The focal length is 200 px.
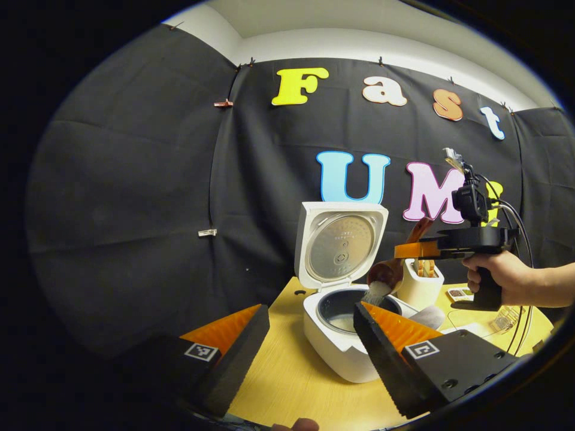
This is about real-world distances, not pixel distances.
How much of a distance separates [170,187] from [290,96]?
2.443ft

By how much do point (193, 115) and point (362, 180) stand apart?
32.86 inches

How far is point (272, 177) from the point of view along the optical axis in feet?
2.803

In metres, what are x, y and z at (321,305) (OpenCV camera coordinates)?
(0.073, 0.235, 0.390)

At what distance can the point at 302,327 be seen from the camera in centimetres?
46.2

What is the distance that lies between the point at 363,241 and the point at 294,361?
38.3 centimetres

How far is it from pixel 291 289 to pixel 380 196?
589mm

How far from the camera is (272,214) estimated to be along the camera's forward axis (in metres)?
0.866

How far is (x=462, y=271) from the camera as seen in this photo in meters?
0.637

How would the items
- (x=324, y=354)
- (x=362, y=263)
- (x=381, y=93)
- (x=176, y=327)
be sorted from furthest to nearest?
(x=381, y=93)
(x=176, y=327)
(x=362, y=263)
(x=324, y=354)

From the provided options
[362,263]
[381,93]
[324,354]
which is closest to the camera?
[324,354]

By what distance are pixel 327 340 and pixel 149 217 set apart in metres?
0.695

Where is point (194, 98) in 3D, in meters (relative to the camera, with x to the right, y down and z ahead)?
(-0.443, -0.603, 0.646)

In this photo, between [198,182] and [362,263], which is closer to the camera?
[362,263]

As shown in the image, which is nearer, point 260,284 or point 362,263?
point 362,263

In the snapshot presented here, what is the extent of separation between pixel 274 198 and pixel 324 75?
80.7 centimetres

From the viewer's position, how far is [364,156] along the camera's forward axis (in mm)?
765

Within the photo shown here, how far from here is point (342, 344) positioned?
0.835 feet

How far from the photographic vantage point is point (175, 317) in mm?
626

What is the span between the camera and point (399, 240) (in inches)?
29.93

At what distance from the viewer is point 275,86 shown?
2.658ft

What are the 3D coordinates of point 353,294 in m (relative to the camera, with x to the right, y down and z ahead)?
(0.175, 0.245, 0.457)

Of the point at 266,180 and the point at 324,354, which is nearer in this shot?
the point at 324,354
